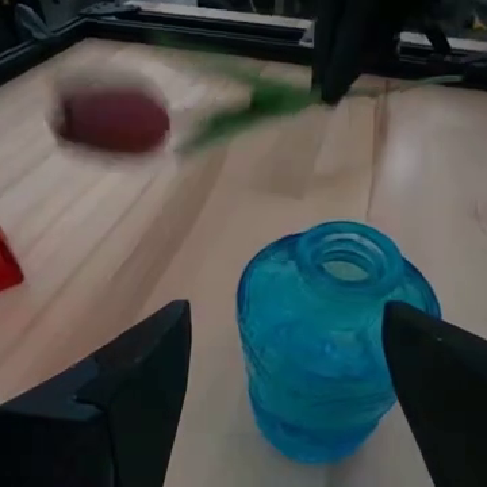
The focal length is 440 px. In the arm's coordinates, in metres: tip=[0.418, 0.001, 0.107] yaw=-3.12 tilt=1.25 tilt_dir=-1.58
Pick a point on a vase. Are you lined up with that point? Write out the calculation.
Vase: pixel (337, 337)
Where the gripper would land if it went straight down: below the picture
Gap right in the picture ~ 0.020 m
Gap up in the picture ~ 0.022 m
Picture right, in the arm's axes = (cos(yaw), sin(yaw)) = (cos(-3.12), sin(-3.12)) = (-1.000, -0.022)
Picture up, in the arm's axes = (-sin(yaw), cos(yaw)) = (0.022, -1.000)
Move = gap right * picture right + gap up * picture up = 0.020 * (-1.000, -0.022) + 0.022 * (0.022, -1.000) = (-0.020, -0.022) m
Goal = tip + move = (0.418, 0.001) + (-0.020, -0.022) = (0.398, -0.021) m
Length of the move = sqrt((-0.020)**2 + (-0.022)**2) = 0.030 m
Lined up (within 0.02 m)? 0.030 >= 0.02, so no
